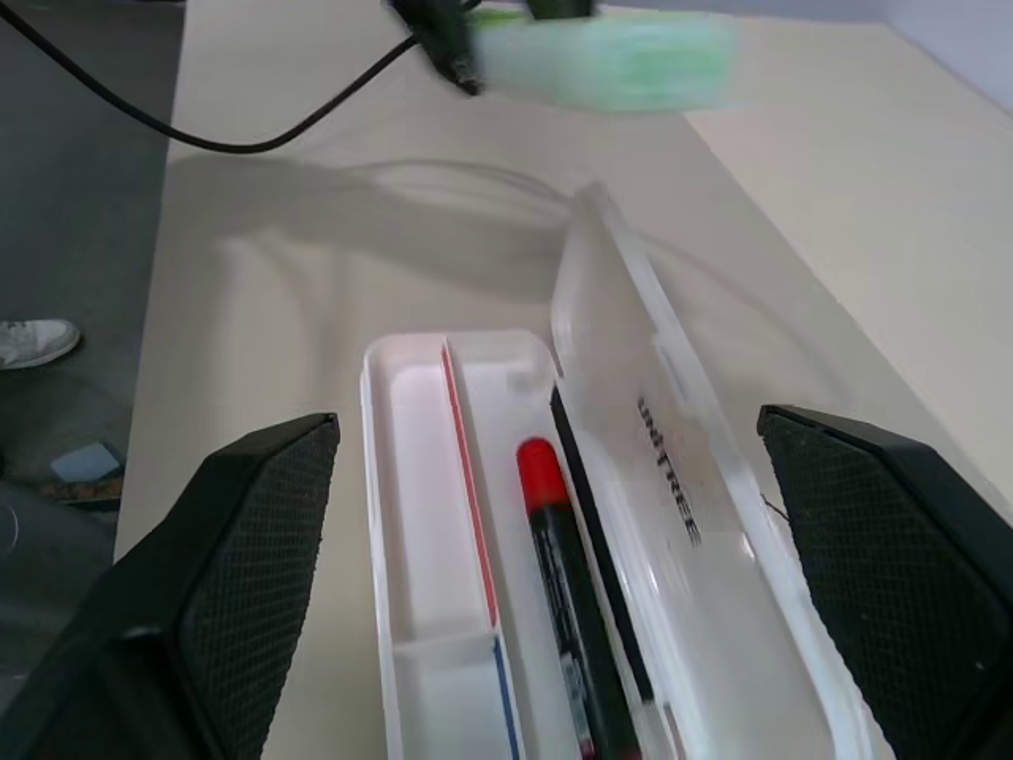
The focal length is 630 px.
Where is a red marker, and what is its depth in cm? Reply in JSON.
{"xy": [603, 721], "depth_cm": 19.3}
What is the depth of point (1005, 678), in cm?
5.5
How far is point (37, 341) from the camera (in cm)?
103.4
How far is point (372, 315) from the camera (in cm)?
31.7
